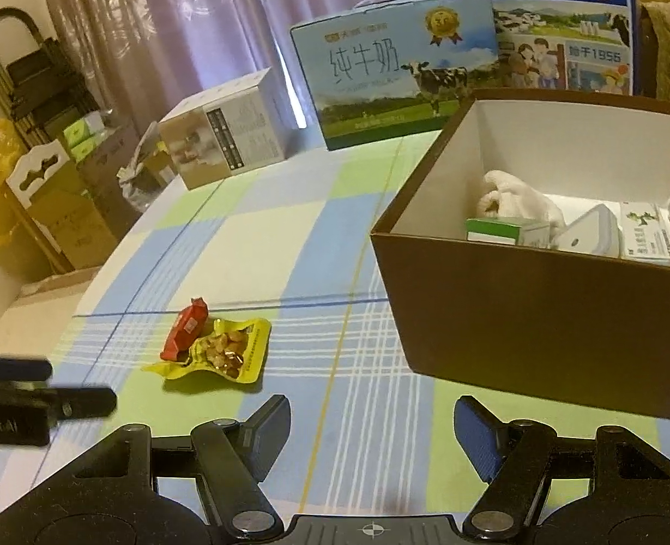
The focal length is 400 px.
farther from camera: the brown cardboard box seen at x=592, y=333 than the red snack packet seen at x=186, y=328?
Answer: no
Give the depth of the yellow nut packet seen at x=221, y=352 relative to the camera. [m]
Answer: 0.327 m from the camera.
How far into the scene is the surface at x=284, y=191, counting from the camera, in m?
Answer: 0.550 m or so.
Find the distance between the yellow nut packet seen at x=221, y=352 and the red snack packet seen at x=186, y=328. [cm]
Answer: I get 5.3 cm.
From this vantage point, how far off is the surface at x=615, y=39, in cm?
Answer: The surface at x=615, y=39 sits about 37.9 cm away.
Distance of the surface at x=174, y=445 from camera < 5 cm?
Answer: no
